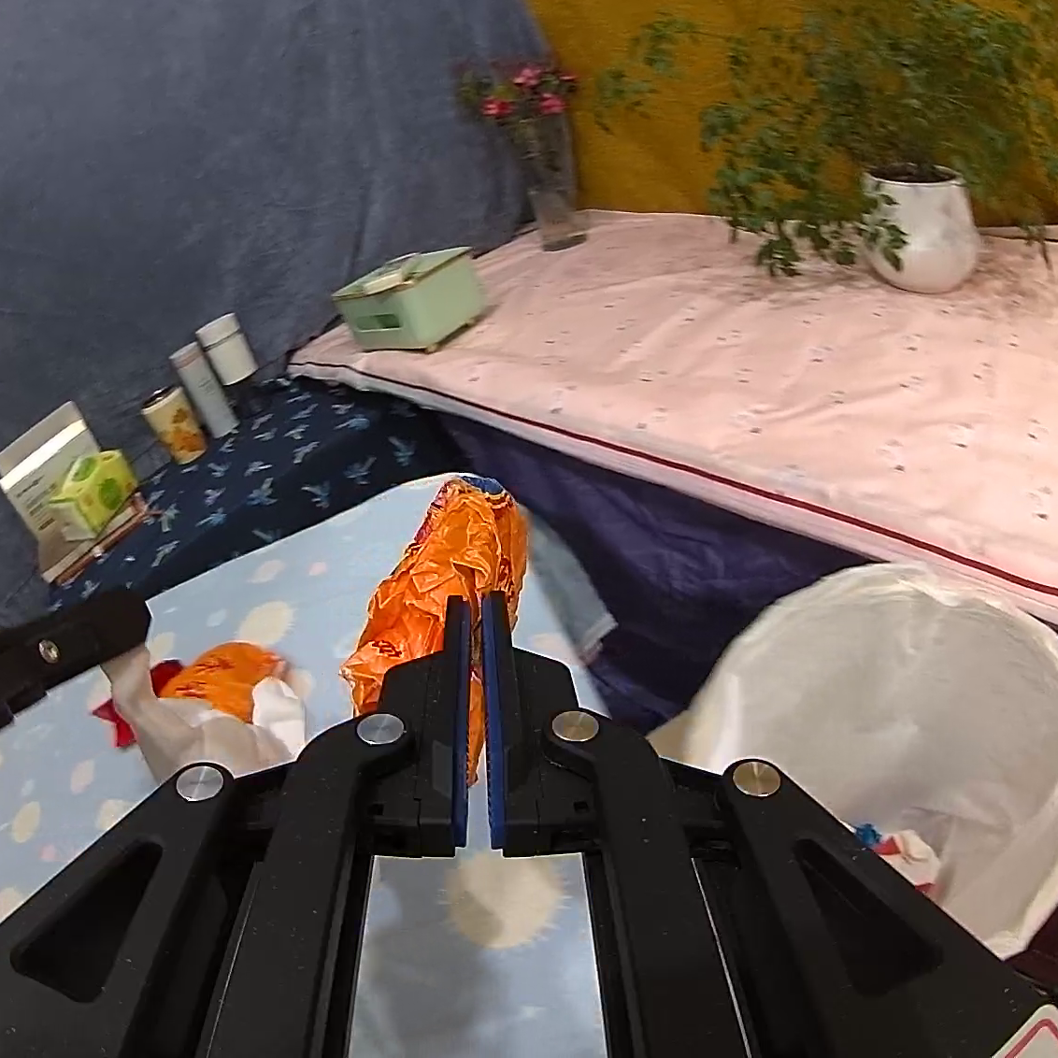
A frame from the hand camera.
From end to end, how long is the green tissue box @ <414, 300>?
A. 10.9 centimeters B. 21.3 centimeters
B

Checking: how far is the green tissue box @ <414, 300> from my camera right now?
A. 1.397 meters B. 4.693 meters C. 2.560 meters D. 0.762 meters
D

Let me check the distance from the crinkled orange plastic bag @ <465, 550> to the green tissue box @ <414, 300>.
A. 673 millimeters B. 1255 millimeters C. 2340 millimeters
A

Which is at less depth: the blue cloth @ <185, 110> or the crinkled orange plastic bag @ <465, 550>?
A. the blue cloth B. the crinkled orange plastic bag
B

